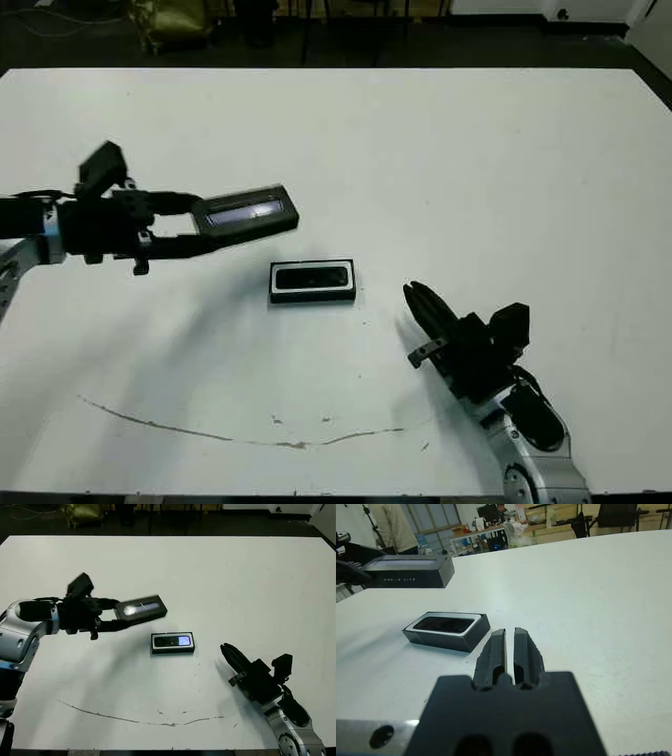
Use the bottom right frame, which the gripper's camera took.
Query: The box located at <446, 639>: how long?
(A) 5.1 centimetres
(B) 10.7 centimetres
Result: B
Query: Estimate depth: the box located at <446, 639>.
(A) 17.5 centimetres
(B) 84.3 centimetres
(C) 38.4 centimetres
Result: A
